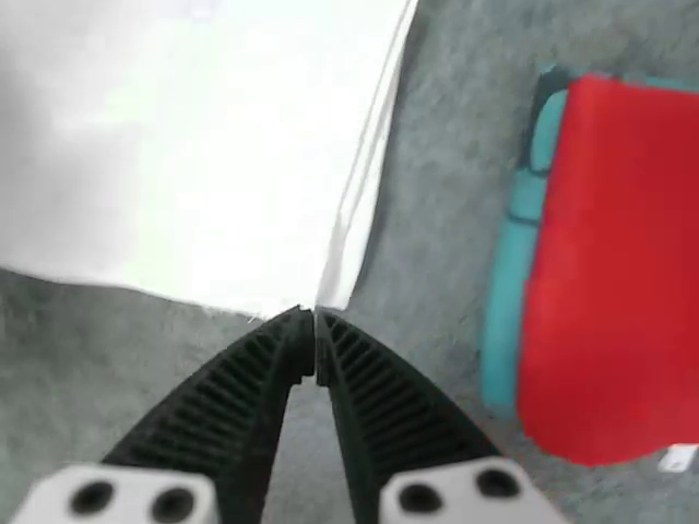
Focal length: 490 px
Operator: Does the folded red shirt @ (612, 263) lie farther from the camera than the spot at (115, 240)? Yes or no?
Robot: no
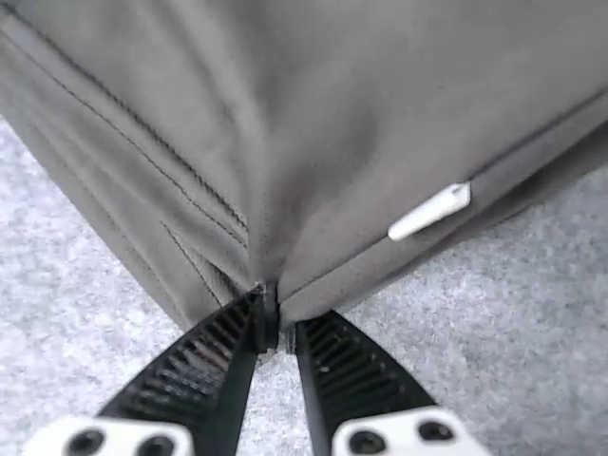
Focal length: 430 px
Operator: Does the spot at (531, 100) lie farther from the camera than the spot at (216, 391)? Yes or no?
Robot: yes
